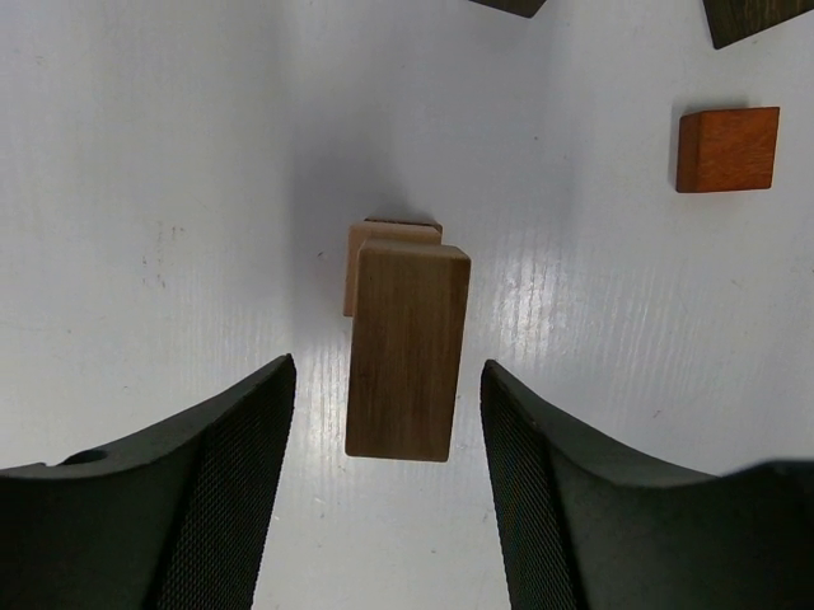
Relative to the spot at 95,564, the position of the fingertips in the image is higher.
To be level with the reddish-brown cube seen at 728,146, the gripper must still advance 0.08 meters.
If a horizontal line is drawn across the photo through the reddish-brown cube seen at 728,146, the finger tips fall below it.
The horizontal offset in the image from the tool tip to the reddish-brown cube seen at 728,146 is 0.12 meters to the right.
